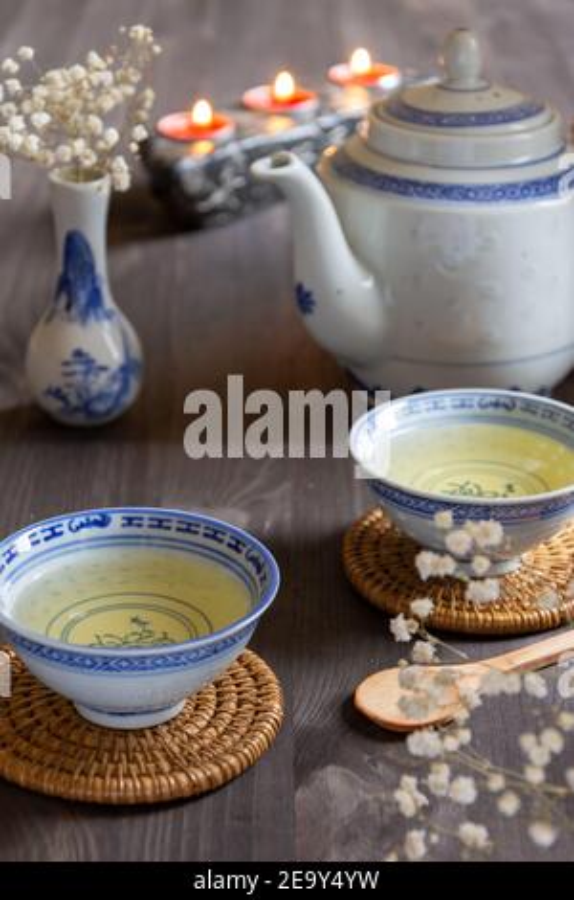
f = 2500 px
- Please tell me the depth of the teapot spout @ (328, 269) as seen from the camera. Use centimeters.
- 119.2 cm
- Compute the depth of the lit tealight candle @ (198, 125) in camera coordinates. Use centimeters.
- 141.5 cm
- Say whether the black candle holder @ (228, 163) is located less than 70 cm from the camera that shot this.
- No
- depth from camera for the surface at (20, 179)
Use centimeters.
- 150.7 cm
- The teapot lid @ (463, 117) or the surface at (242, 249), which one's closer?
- The teapot lid @ (463, 117)
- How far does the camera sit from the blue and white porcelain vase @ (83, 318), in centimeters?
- 118.8 cm
